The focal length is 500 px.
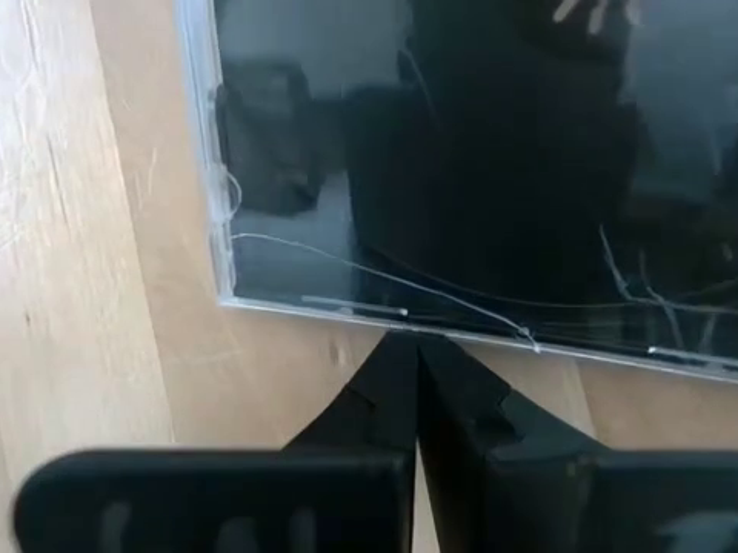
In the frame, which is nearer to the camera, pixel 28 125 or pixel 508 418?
pixel 508 418

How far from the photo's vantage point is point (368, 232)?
97 mm

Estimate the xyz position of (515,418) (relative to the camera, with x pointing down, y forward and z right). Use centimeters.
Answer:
(1.9, 6.6, 2.0)

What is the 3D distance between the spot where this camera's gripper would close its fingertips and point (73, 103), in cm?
9.6

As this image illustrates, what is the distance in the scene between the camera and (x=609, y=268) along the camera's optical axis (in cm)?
9.0

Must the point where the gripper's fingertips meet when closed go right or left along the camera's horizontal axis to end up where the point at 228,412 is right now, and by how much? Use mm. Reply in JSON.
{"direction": "left", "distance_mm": 40}

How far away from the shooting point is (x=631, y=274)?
0.294 feet

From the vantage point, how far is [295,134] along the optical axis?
0.098 metres

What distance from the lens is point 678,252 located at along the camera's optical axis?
0.289ft

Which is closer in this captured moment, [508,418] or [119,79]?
[508,418]

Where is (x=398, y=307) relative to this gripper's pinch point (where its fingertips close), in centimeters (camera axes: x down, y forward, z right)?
(-1.2, -1.1, -0.4)

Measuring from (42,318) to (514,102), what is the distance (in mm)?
112

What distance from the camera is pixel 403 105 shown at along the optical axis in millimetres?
93

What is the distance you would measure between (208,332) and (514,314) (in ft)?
0.209

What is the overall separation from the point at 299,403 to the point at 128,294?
45 millimetres

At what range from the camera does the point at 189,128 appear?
10.7cm

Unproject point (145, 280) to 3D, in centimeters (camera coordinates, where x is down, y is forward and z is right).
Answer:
(0.1, 10.9, -5.0)

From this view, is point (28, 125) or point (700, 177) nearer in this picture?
point (700, 177)

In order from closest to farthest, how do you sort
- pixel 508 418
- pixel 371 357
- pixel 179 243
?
pixel 508 418 < pixel 371 357 < pixel 179 243

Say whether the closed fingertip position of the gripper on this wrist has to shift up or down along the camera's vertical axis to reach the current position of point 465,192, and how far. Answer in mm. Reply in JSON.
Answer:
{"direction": "up", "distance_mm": 34}

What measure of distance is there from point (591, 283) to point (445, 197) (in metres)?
0.031

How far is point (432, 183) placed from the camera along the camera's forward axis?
9.4 cm

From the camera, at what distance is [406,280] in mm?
97

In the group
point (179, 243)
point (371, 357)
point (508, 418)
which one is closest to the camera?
point (508, 418)

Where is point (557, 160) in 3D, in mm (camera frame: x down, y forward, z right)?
(-21, 90, 34)

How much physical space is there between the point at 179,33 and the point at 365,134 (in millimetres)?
51

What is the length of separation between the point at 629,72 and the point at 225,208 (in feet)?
0.264
